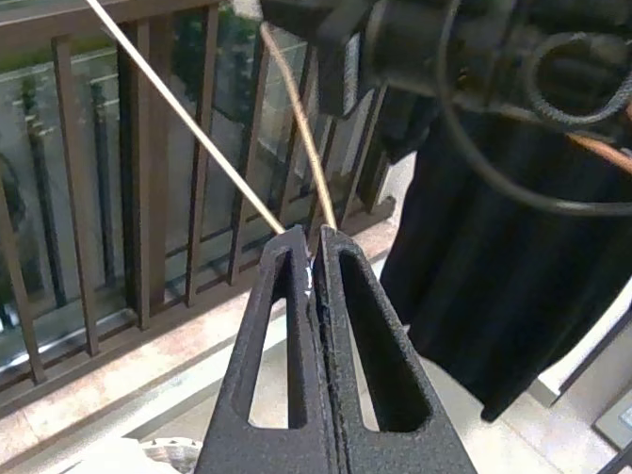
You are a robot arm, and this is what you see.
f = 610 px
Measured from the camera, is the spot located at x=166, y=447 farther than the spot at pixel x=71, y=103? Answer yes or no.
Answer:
yes
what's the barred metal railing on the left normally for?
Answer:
stopping people from falling
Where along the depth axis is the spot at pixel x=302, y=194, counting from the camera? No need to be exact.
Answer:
153 centimeters
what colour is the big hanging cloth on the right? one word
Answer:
Black
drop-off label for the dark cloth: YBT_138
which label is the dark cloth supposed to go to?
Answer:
The dark cloth should go to YBT_138.
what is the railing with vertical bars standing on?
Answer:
a low stone ledge
